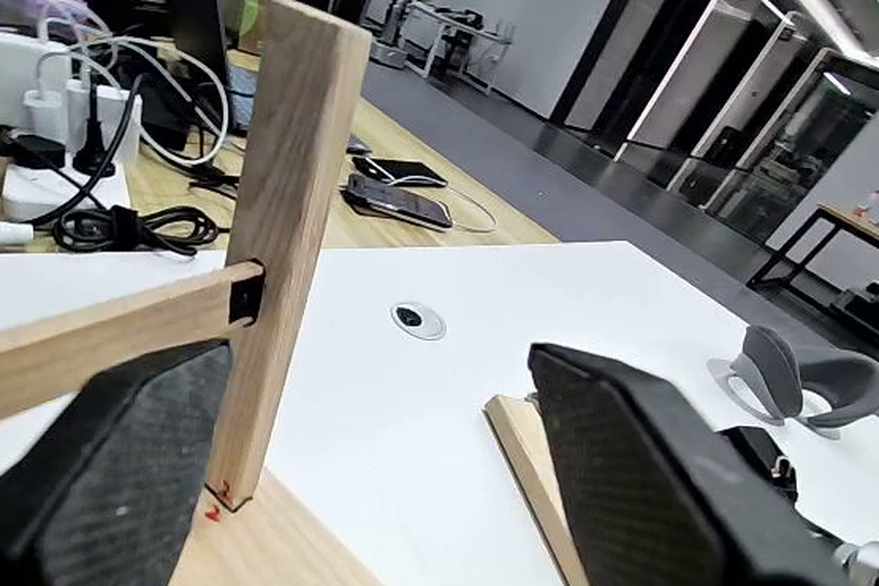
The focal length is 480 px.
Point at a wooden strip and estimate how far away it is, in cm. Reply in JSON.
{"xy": [315, 59], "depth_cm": 16.6}
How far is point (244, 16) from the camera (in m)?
1.078
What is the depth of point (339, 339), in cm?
40.7
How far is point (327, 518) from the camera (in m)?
0.274
